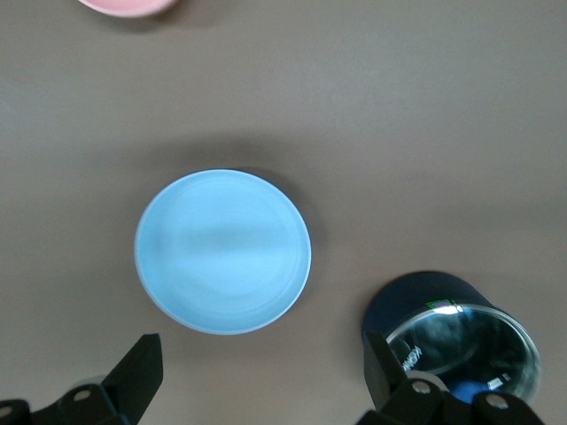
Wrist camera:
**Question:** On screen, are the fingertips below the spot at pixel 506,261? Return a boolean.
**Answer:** True

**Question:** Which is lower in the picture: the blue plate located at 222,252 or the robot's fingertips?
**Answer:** The robot's fingertips

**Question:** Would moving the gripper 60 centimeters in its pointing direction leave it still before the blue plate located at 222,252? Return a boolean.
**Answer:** False

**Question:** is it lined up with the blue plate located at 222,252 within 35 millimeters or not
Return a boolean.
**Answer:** False

